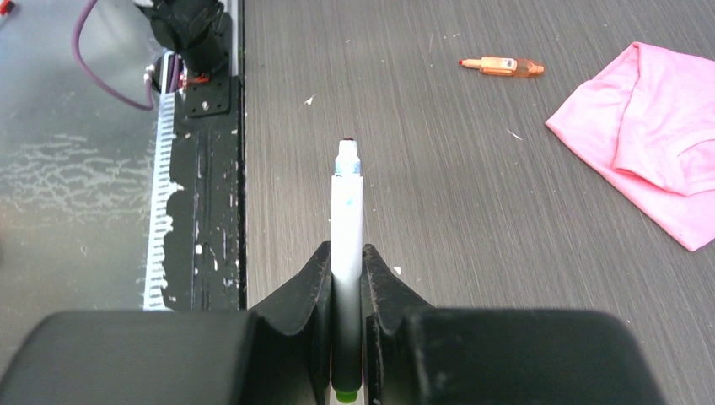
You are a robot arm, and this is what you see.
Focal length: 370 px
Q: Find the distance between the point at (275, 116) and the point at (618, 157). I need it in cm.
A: 46 centimetres.
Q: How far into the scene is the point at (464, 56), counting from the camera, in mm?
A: 541 millimetres.
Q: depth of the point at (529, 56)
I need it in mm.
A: 528 millimetres.
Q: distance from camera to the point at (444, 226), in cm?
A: 46 centimetres.
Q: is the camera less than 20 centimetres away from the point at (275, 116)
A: No.
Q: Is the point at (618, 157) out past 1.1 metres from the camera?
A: No.
